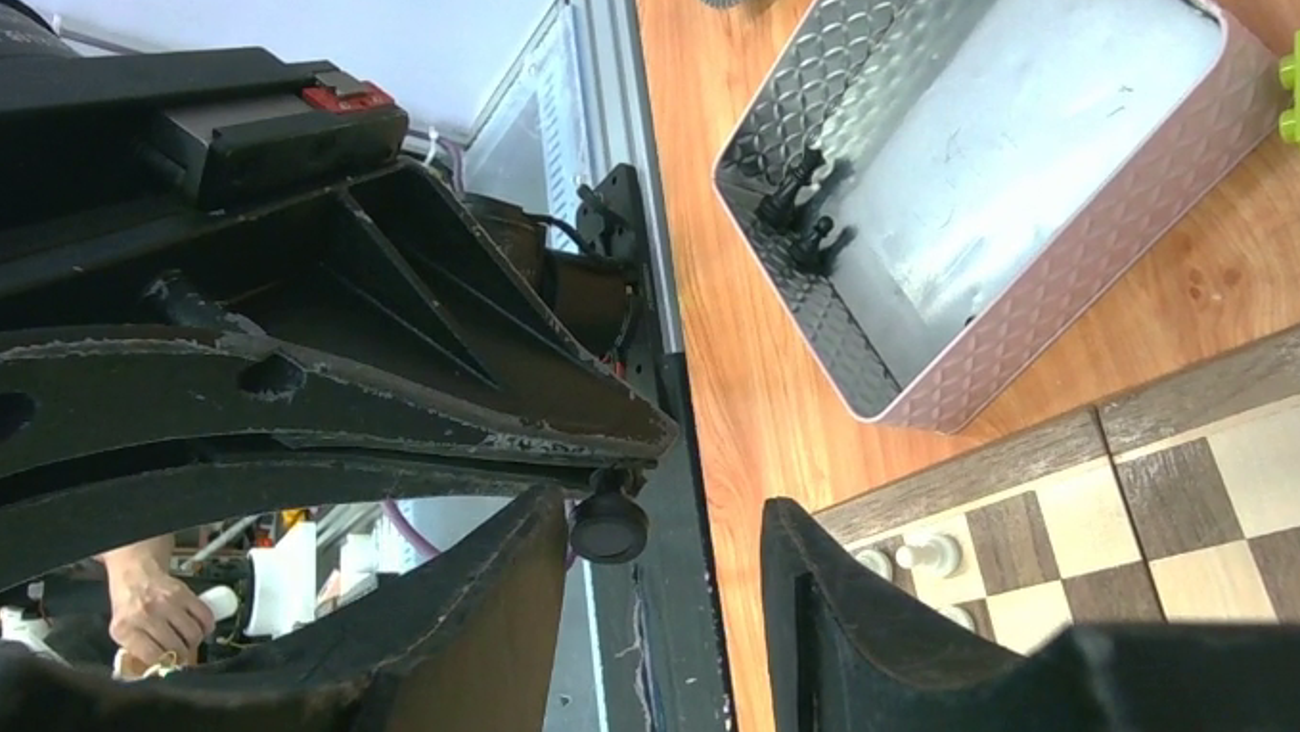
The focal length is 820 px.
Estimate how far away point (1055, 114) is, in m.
0.312
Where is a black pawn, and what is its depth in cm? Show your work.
Position in the image: (776, 209)
Edges: (766, 224), (824, 158)
Apparent size = √((824 - 766)² + (224 - 158)²) = 88 px
Physical size ≈ 4.2 cm
Distance = focal length · physical size / apparent size = 820 · 4.2 / 88 = 39.1 cm
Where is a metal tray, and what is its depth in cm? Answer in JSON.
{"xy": [1025, 94], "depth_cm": 32.3}
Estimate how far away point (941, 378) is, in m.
0.298
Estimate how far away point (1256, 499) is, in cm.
22.7
